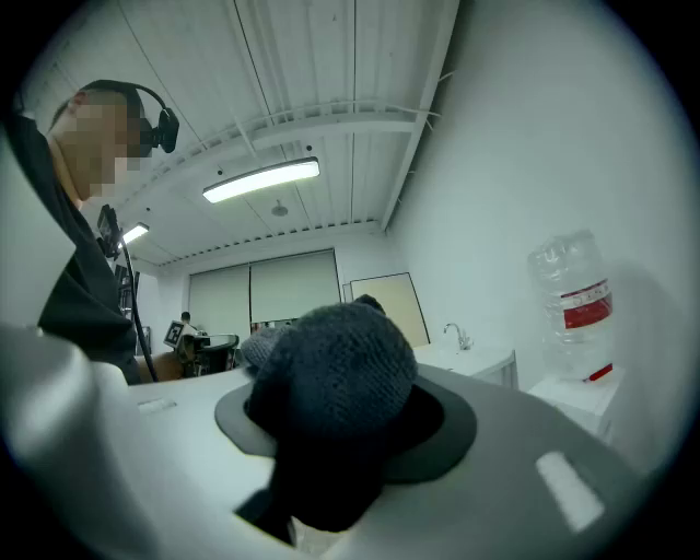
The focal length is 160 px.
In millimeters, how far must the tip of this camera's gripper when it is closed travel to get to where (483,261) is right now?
1380

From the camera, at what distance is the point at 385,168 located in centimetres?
189.7

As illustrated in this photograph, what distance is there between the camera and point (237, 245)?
122.92 inches

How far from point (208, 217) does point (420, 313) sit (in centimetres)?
365.7

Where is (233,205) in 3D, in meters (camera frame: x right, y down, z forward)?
(-1.693, -1.081, 2.074)

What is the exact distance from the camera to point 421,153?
1488 mm

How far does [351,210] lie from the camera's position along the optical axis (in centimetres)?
272.8

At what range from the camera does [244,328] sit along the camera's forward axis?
2932 millimetres

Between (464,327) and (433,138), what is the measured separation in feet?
6.039

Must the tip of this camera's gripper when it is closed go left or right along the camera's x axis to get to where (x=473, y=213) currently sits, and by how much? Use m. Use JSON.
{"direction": "right", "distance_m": 0.981}

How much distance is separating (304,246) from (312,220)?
0.556m

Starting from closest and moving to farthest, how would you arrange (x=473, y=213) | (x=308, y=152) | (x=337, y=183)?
(x=473, y=213) → (x=308, y=152) → (x=337, y=183)

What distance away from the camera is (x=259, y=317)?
2.991 metres

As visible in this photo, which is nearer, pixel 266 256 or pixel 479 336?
pixel 479 336

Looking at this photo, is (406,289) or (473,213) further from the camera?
(406,289)

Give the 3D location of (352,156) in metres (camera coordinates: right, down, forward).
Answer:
(0.076, -1.418, 1.690)

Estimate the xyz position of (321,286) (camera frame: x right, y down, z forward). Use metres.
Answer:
(-0.489, 0.175, 3.139)

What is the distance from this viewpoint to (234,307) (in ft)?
10.019

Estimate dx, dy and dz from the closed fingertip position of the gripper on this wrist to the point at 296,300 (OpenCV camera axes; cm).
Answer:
(-94.3, 39.5, 296.6)

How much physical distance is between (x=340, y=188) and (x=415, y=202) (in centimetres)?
105.3

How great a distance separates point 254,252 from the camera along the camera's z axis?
308.9 centimetres

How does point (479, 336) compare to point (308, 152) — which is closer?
point (479, 336)

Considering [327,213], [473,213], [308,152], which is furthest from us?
[327,213]

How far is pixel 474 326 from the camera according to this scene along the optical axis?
1169mm

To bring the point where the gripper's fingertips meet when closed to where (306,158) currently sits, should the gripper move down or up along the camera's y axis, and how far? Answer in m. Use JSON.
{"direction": "up", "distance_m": 1.146}

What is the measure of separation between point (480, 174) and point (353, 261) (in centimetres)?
237.9

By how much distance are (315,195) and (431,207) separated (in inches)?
62.48
